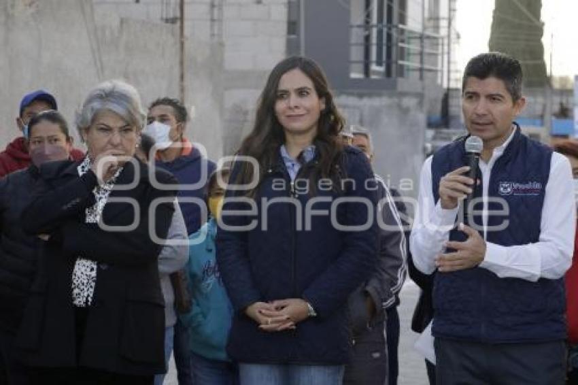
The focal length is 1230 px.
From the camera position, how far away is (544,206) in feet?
16.7

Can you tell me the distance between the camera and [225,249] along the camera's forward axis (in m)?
5.33

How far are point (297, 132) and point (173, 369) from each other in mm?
4920

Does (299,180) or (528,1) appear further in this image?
(528,1)

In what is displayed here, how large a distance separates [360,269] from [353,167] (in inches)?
18.2

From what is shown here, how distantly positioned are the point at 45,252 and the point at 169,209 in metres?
0.57

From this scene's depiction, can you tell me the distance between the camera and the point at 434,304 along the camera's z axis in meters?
5.27

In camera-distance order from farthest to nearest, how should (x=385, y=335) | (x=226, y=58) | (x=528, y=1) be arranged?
(x=528, y=1) → (x=226, y=58) → (x=385, y=335)

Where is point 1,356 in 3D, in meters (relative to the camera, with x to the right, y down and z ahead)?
(-1.40, 0.79, 5.99)

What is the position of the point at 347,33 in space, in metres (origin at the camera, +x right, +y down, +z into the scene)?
(1.07, -2.88, 22.36)

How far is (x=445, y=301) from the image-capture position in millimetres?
5164

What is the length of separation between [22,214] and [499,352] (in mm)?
2130

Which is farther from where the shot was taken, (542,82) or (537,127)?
(542,82)

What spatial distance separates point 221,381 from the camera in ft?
21.7

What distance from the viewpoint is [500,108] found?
5195mm

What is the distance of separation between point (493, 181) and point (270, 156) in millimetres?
966

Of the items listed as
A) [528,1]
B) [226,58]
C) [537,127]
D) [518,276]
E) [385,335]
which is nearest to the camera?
[518,276]

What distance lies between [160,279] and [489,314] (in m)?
1.70

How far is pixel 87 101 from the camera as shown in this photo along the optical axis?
5504mm

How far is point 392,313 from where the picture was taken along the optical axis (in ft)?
25.2

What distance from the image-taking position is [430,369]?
245 inches

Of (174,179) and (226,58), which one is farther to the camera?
(226,58)

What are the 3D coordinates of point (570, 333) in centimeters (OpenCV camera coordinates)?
(129, 65, 564)
